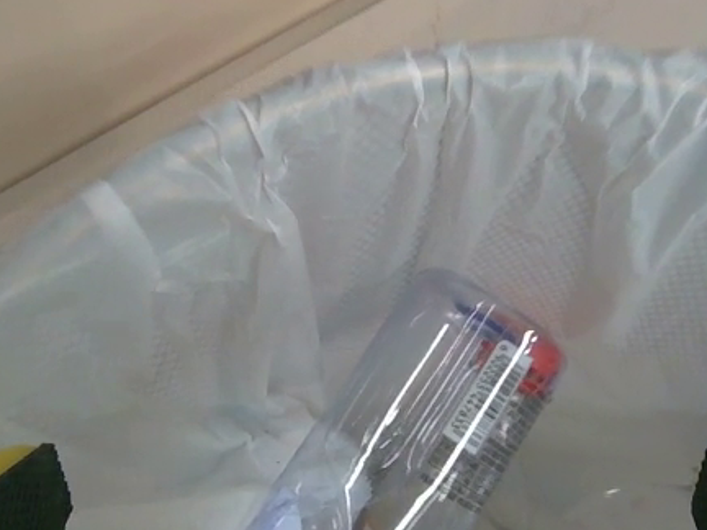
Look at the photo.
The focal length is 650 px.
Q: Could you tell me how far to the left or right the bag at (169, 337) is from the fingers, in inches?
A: Probably 1.8 in left.
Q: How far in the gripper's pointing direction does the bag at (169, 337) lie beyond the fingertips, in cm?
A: About 4.8 cm along the axis.
